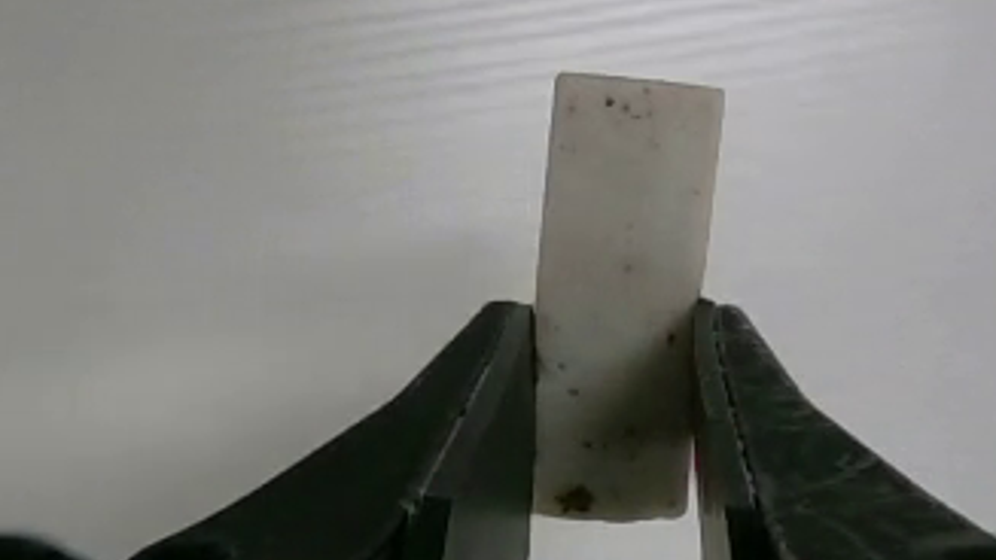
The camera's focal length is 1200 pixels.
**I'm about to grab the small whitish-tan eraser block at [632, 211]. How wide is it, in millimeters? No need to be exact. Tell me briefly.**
Just about 18 mm.

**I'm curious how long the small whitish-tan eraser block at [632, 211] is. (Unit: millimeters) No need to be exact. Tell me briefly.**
around 53 mm

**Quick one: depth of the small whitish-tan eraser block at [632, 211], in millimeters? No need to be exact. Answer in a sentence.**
It's 143 mm away.

